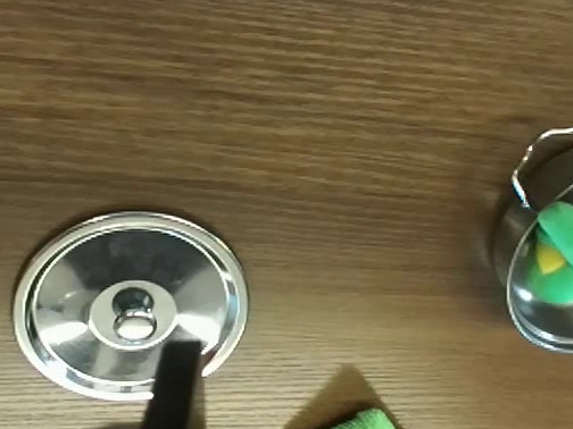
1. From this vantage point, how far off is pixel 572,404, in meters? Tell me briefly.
Pixel 572,404 sits 0.433 meters from the camera.
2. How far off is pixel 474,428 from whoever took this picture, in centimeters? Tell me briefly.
The depth of pixel 474,428 is 42.8 centimeters.
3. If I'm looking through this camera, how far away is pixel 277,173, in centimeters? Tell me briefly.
From where the picture was taken, pixel 277,173 is about 32.7 centimeters away.
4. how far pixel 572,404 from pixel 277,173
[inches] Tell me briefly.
The direct distance between pixel 572,404 and pixel 277,173 works out to 8.7 inches.
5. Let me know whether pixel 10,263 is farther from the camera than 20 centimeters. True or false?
true
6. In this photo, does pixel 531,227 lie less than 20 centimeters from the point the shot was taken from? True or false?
false
